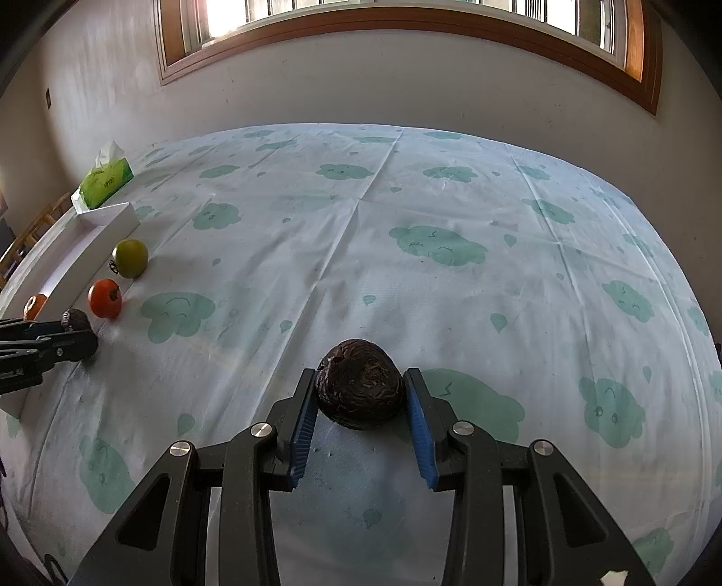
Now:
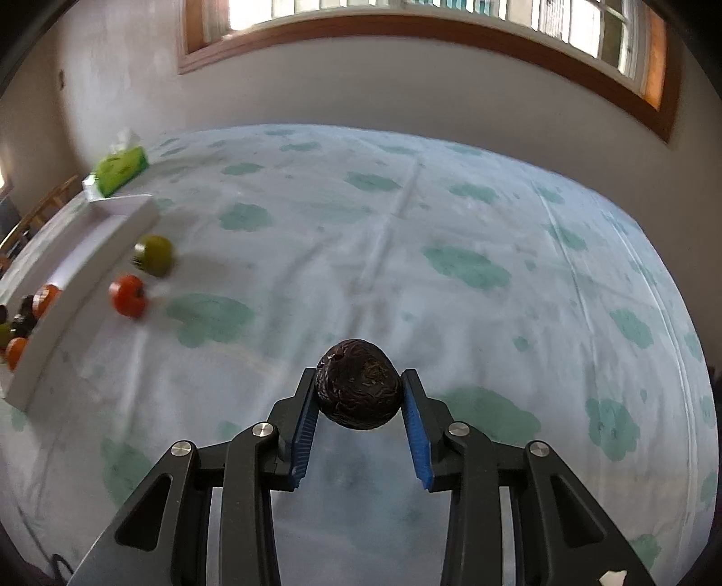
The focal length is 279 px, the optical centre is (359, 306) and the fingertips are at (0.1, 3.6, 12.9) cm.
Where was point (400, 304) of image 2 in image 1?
[362, 287]
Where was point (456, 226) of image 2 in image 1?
[429, 206]
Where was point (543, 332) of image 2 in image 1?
[526, 308]
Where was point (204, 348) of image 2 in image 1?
[170, 343]
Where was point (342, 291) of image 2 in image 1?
[302, 278]
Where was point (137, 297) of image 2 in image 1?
[112, 299]
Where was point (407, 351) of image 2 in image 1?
[367, 334]
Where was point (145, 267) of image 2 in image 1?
[119, 270]
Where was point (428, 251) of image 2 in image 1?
[396, 232]
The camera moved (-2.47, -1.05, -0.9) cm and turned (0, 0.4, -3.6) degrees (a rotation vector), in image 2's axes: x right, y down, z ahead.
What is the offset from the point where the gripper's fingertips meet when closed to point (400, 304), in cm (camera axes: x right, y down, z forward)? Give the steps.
In image 1: (362, 287)
Lens distortion: small
Without the rotation = (362, 287) rotated by (0, -0.4, 3.6) degrees = (361, 287)
Disparity in x = 361 - 400 = -39 px
Pixels from centre = 361 - 359 = 2 px
Depth = (focal length * move right - pixels from centre * move ahead) / disparity = (279 * (-2.47) - 2 * (-0.9)) / (-39) = (-689.13 - (-1.8)) / (-39) = -687.33 / (-39) = 17.6 cm
Right of the camera = (x - centre x) * depth / focal length = (400 - 359) * 17.6 / 279 = 2.6 cm
Down from the camera = (y - centre y) * depth / focal length = (304 - 306) * 17.6 / 279 = -0.1 cm
Offset = (right, down, depth) - fingertips = (2.6, -0.1, 17.6) - (0.1, 3.6, 12.9) = (2.5, -3.7, 4.7) cm
Between the fingers? no
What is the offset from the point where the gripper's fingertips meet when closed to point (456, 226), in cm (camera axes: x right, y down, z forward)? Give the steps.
In image 1: (429, 206)
Lens distortion: too large to triangulate
Depth: about 23.7 cm
Right of the camera: about 8.9 cm
Down from the camera: about -7.4 cm
Offset = (right, down, depth) - fingertips = (8.9, -7.4, 23.7) - (0.1, 3.6, 12.9) = (8.8, -11.0, 10.8) cm
Between the fingers? no
